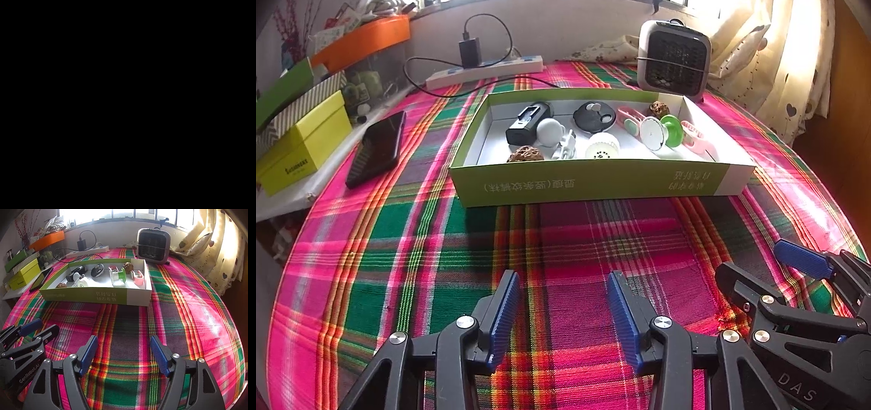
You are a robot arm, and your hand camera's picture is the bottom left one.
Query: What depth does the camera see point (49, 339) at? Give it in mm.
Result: 97 mm
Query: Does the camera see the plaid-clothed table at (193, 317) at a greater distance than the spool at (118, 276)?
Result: No
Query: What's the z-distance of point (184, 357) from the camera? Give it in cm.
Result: 10.1 cm
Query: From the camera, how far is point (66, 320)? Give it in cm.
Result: 14.5 cm
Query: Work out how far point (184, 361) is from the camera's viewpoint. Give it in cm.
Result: 6.1 cm
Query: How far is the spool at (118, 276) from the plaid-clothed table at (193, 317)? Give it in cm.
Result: 17.3 cm
